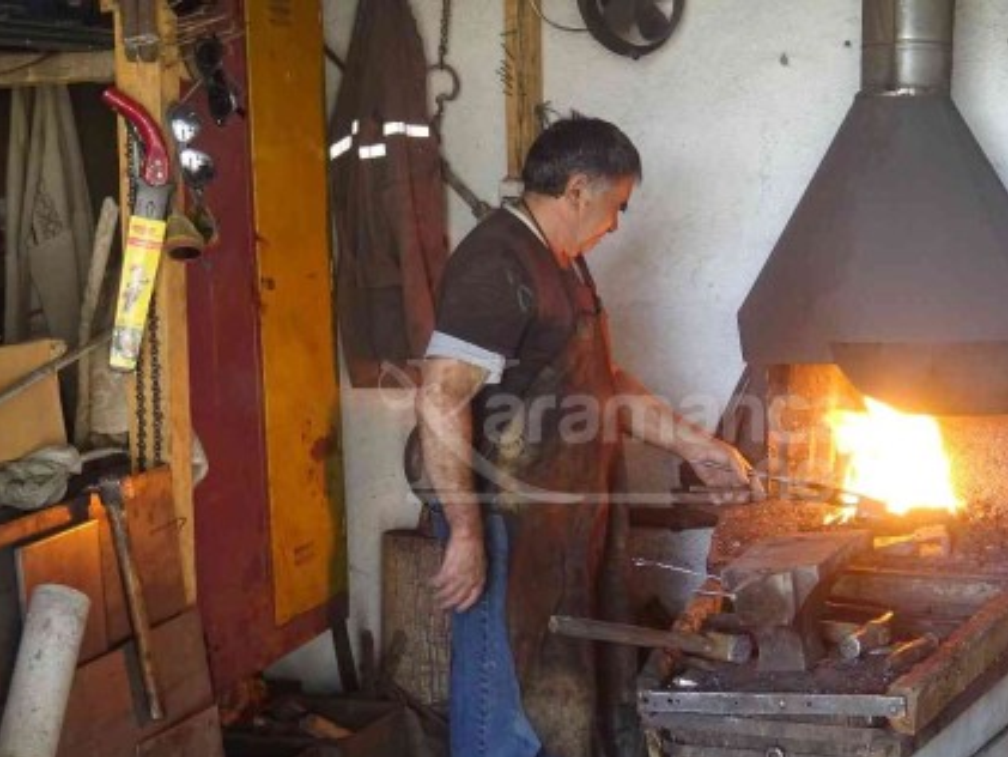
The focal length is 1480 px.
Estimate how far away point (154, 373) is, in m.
3.44
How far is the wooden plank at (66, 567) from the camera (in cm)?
311.7
